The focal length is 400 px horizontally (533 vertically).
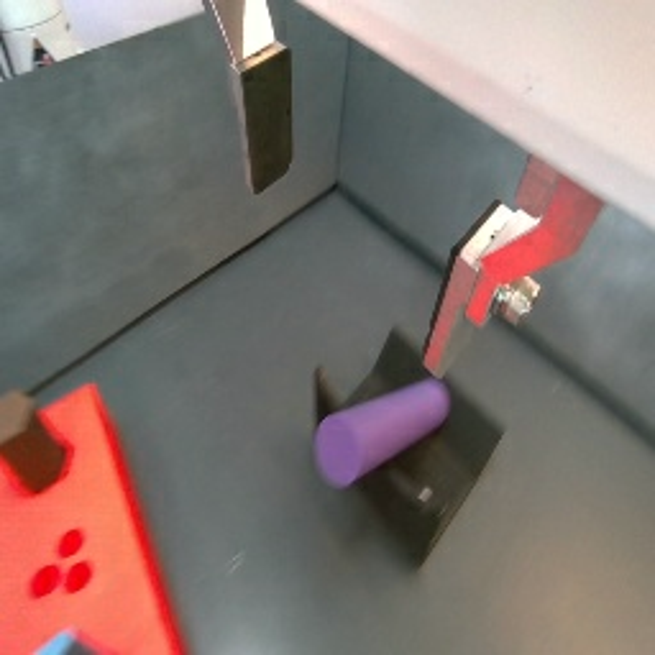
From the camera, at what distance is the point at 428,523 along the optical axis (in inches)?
10.58

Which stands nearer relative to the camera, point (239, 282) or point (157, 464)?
point (157, 464)

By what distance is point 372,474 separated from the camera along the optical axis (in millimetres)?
305

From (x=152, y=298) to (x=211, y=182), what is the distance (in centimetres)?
12.3

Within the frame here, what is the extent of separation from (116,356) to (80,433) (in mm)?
113

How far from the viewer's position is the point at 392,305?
45.4 centimetres

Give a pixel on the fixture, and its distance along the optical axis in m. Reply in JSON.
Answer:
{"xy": [436, 487], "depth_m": 0.334}

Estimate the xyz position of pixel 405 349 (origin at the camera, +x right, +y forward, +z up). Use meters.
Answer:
(0.081, 0.377, -0.013)

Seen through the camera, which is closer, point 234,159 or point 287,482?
point 287,482

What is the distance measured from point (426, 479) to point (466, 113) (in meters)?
0.331

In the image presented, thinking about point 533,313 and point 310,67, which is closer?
point 533,313

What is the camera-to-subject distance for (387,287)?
0.468 metres

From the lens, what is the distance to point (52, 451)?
0.926 feet

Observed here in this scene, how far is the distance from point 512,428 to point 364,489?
15.3 cm

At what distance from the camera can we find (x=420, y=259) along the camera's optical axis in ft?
1.621

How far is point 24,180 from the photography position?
384 millimetres

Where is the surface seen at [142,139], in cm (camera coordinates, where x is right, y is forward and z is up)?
(-19.5, 43.6, 15.7)

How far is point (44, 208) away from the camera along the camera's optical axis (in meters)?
0.392

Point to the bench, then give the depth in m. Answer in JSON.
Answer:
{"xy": [180, 333], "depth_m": 0.430}
